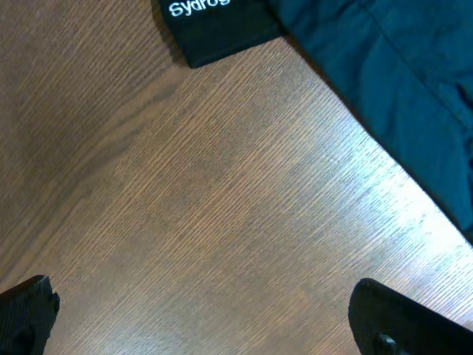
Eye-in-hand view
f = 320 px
Please report the distance between the fingertips and the dark navy garment near <416, 57>. (in meters)
0.218 meters

